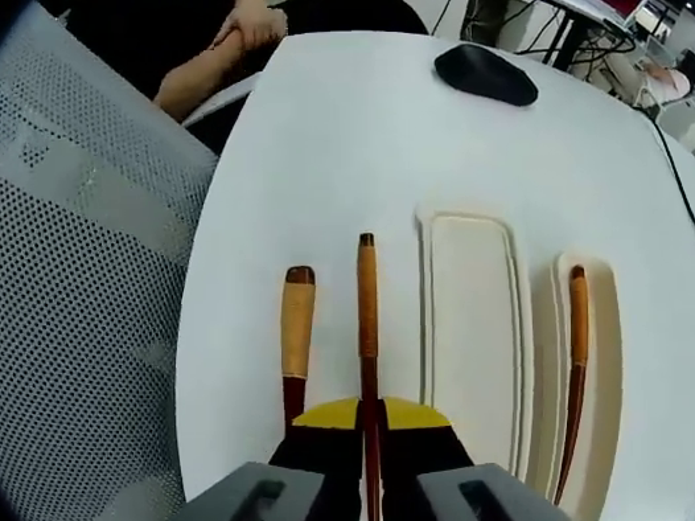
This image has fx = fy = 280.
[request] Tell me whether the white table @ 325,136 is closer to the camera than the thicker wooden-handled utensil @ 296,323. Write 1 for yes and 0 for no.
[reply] 0
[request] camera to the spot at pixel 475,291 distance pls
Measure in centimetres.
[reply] 13.6 cm.
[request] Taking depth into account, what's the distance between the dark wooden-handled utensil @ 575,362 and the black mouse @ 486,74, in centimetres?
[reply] 24.0 cm.
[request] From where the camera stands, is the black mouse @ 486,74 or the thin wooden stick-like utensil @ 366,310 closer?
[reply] The thin wooden stick-like utensil.
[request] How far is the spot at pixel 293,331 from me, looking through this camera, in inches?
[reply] 5.1 in.
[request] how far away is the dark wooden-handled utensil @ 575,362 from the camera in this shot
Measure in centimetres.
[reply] 11.0 cm.
